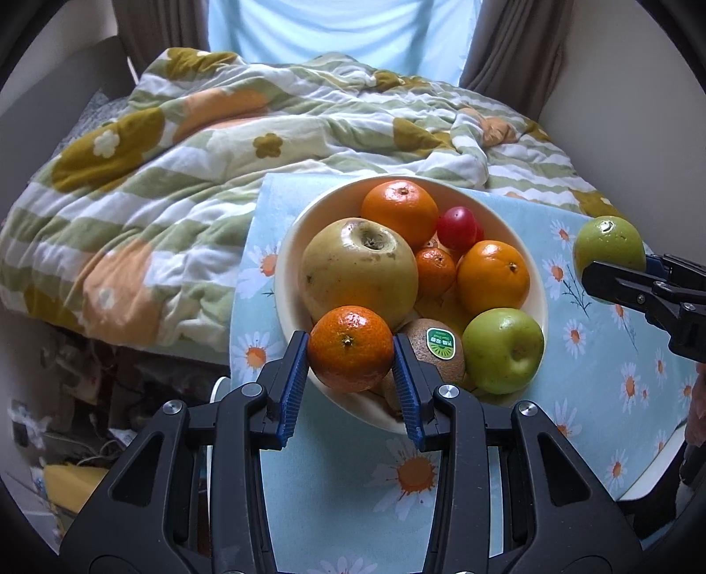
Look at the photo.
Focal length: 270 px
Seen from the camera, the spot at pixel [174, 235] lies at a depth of 0.425 meters.
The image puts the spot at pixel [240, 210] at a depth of 0.458 meters.
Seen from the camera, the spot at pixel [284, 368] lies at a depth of 0.089 meters.
